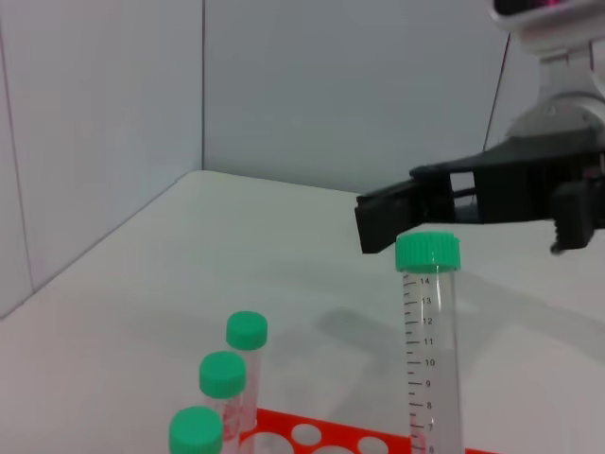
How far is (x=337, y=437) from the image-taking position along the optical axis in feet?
1.02

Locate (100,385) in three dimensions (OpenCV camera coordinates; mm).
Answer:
(-137, 109, 406)

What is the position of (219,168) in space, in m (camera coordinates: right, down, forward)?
(-0.109, -0.087, 0.822)

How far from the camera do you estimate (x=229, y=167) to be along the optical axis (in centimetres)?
82.0

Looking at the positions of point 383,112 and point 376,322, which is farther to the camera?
point 383,112

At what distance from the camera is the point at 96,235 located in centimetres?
58.4

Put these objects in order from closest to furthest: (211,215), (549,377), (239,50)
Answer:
1. (549,377)
2. (211,215)
3. (239,50)

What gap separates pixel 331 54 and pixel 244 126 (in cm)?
15.2

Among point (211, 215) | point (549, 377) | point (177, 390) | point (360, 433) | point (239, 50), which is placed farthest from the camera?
point (239, 50)

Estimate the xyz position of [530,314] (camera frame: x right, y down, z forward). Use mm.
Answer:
(223, 81, 551)

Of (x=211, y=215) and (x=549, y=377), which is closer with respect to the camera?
(x=549, y=377)

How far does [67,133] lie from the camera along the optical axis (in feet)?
1.66

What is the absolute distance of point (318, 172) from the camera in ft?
2.64

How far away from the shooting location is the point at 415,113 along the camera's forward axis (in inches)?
29.78

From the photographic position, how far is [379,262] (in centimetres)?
61.4

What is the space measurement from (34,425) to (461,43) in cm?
61.9

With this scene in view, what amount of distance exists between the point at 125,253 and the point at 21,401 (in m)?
0.21

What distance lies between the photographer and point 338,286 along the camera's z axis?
561 millimetres

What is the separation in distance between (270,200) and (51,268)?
0.29m

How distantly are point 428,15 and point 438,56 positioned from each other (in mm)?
50

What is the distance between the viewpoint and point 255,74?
2.500 feet

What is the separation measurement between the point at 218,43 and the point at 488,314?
47.7cm
